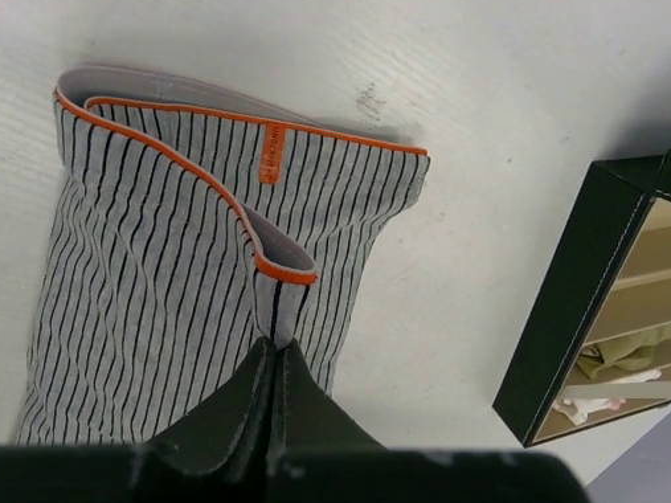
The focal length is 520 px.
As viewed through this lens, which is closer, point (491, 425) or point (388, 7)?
point (388, 7)

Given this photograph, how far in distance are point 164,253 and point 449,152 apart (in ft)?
0.558

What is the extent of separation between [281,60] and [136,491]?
0.763 feet

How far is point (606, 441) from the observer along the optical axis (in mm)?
643

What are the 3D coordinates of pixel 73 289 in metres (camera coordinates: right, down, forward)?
(-0.129, 0.018, 0.246)

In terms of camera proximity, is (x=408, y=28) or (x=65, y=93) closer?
(x=65, y=93)

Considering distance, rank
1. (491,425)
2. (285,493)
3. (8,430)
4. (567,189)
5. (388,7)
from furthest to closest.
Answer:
(491,425) → (567,189) → (8,430) → (388,7) → (285,493)

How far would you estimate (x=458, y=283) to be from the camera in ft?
1.222

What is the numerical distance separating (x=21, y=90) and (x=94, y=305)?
101 millimetres

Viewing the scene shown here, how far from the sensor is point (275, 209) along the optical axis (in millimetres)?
270

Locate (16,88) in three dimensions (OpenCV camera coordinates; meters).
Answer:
(-0.128, -0.066, 0.203)

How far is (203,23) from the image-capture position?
0.717ft

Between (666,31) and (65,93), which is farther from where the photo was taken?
(666,31)

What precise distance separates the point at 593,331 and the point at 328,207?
0.243 meters

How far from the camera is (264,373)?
0.354 feet

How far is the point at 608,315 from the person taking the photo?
0.409 meters

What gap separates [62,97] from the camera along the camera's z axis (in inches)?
7.78

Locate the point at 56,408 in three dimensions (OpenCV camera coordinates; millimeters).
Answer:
(-155, 87, 273)

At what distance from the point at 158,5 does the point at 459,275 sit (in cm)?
25.2

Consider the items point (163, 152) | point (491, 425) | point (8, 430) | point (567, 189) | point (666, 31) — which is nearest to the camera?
point (163, 152)

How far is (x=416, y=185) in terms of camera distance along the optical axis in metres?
0.300

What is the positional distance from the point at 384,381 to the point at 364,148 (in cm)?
20.5

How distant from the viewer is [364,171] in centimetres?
27.9
